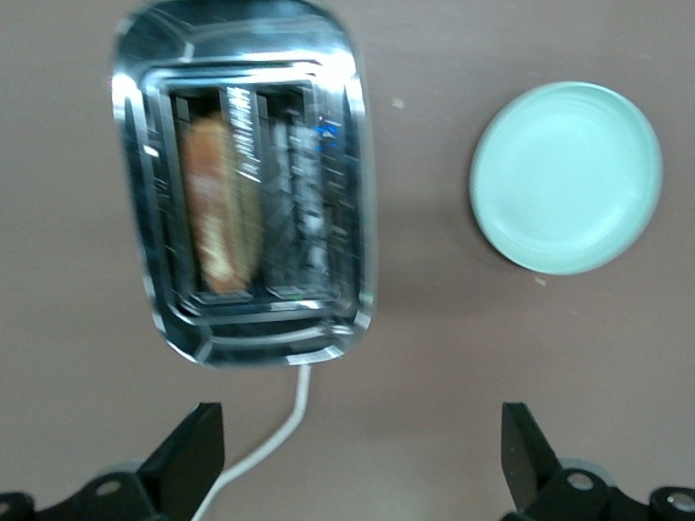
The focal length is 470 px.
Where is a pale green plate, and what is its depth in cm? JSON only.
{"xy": [567, 172], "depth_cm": 50.1}
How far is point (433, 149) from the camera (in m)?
0.489
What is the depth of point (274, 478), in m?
0.564
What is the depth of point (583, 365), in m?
0.567
